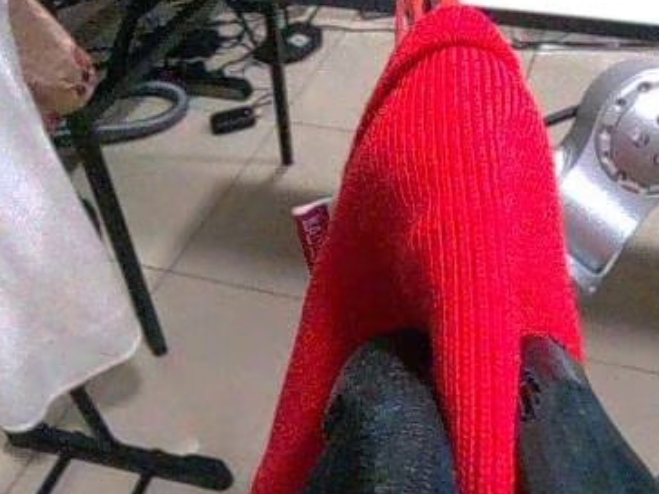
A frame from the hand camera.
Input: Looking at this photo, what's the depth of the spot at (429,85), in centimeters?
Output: The camera is separated from the spot at (429,85) by 8.4 cm.
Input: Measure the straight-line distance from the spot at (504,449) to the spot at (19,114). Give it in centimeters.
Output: The segment joining the spot at (504,449) and the spot at (19,114) has a length of 76.7 cm.
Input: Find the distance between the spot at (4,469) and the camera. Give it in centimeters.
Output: In this image, the depth of the spot at (4,469) is roughly 104.1 cm.
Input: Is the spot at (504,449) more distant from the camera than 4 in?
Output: no
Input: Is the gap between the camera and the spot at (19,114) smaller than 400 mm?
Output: no
